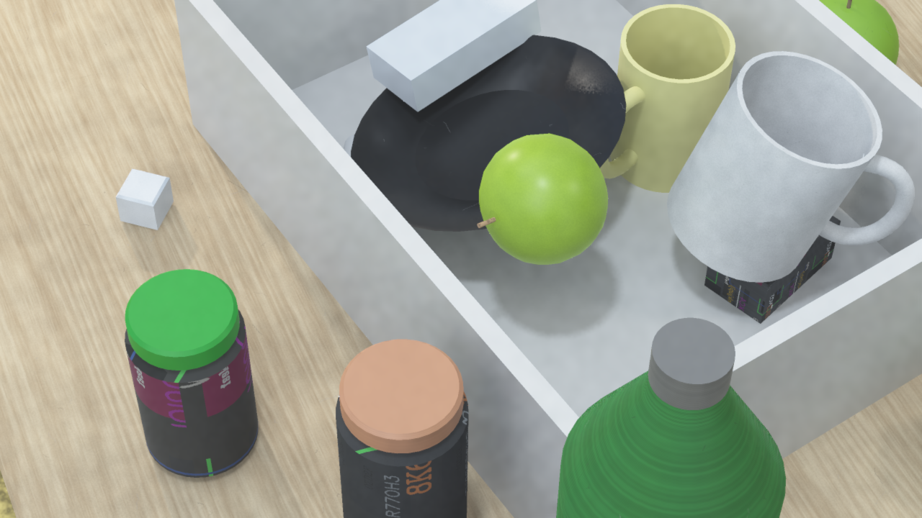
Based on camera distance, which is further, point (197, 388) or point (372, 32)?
point (372, 32)

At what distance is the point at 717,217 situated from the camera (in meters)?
1.004

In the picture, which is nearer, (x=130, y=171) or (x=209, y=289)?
(x=209, y=289)

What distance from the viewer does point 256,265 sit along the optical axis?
109.8cm

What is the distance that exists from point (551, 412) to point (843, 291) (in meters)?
0.166

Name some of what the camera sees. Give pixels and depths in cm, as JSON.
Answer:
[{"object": "jar", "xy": [403, 433], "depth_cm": 85.1}, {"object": "mug", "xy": [772, 188], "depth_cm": 97.4}]

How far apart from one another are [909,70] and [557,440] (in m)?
0.452

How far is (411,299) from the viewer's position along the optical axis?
3.192ft

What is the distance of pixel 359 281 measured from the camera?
1.031m

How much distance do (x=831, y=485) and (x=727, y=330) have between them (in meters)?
0.113

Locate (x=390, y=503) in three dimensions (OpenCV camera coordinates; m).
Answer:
(-0.033, 0.117, 0.888)

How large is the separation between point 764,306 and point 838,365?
0.092 meters

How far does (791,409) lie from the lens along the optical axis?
974mm

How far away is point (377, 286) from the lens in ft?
3.311

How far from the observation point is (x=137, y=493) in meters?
0.995

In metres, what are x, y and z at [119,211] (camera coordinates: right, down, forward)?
(-0.203, -0.029, 1.110)

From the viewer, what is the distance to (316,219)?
1047mm

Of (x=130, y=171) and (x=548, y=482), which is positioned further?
(x=130, y=171)
